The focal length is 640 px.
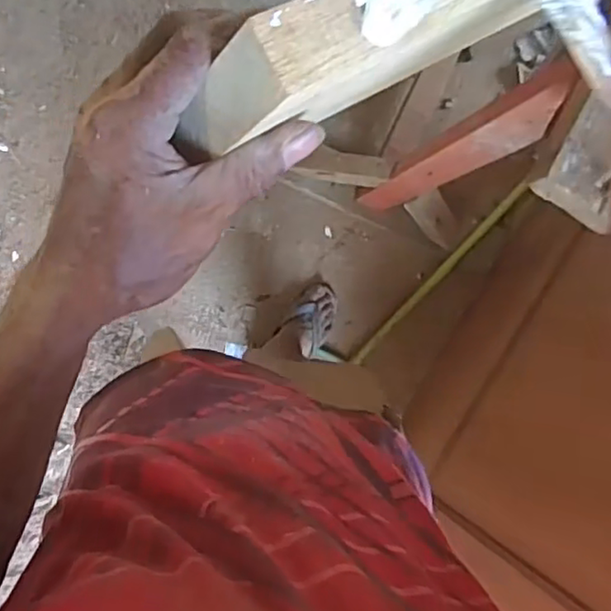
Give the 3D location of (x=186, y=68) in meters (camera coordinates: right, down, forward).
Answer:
(-0.047, -0.090, 0.232)

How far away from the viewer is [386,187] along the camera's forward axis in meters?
1.198

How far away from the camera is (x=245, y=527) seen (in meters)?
0.340

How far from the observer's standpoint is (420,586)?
349mm

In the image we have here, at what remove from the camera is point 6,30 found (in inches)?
49.49

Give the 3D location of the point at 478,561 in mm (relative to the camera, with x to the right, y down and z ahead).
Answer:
(227, 351, 972)

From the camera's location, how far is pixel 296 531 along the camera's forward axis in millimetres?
346

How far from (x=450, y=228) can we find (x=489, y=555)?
0.712 meters

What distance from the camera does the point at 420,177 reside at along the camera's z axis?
1106 mm

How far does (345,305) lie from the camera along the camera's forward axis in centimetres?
141.9

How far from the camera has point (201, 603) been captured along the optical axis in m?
0.263

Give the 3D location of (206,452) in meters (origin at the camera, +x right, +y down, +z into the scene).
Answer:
(-0.071, 0.097, 0.429)

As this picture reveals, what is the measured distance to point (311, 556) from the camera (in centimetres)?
32.8

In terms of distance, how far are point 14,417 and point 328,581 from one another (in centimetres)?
16.5

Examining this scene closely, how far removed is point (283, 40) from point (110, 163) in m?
0.080

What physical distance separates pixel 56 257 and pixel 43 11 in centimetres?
128.4

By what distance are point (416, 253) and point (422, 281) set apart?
0.200ft
